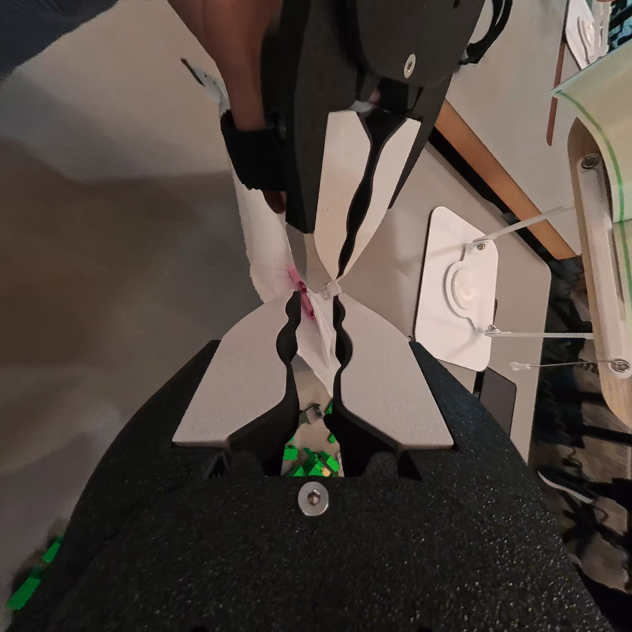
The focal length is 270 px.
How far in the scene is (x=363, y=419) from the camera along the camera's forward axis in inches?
2.68

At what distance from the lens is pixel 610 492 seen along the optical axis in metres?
1.377

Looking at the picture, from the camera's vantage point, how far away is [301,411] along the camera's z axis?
0.879 feet

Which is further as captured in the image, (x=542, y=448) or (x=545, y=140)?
(x=542, y=448)

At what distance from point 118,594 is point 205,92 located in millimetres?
341

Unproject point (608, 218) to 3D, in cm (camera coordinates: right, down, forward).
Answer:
(27.0, -9.0, 24.5)

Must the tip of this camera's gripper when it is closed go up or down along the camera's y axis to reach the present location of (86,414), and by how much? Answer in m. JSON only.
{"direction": "down", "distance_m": 0.082}

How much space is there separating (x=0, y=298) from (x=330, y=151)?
0.786 feet

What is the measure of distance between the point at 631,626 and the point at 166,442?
227.5 cm

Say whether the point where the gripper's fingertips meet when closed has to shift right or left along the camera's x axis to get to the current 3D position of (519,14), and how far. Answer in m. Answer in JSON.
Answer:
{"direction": "right", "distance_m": 0.365}

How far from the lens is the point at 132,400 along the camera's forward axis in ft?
0.683

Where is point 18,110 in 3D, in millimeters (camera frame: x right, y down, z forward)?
(-214, -148, 191)

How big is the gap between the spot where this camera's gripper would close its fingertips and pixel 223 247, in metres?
0.148

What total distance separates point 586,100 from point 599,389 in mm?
2989

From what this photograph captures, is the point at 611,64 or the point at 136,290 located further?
the point at 611,64

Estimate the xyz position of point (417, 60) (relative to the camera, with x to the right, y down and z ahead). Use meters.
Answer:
(0.033, -0.084, 0.087)

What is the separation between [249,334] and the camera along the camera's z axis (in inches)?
3.80

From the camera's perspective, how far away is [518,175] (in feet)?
1.388

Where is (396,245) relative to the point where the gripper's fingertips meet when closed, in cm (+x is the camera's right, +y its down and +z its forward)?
(10.7, -8.5, 21.0)

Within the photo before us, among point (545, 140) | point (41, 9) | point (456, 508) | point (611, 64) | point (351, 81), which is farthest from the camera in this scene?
point (545, 140)

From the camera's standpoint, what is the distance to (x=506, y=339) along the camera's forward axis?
455 millimetres

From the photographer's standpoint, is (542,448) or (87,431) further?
(542,448)

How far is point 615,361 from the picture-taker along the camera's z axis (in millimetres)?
239

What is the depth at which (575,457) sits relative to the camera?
2029mm

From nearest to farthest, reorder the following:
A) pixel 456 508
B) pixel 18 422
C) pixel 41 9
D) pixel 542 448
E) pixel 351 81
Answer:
1. pixel 456 508
2. pixel 351 81
3. pixel 41 9
4. pixel 18 422
5. pixel 542 448

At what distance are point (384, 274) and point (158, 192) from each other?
0.255m

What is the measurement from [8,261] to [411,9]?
26.6 centimetres
